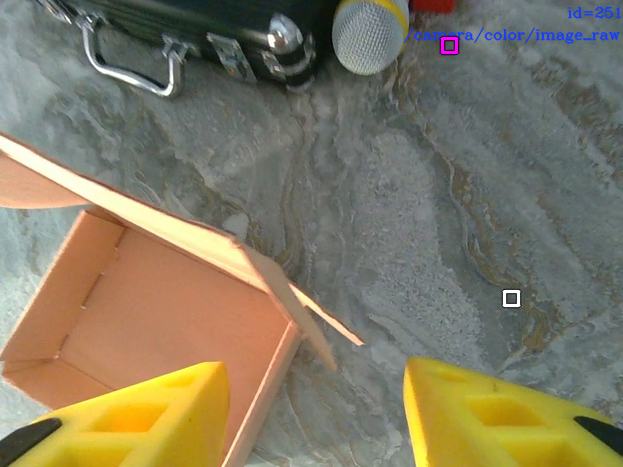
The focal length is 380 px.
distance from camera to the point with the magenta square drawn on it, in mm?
274 mm

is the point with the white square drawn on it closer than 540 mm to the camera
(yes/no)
yes

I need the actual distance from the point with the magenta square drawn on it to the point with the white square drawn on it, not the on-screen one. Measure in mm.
184 mm

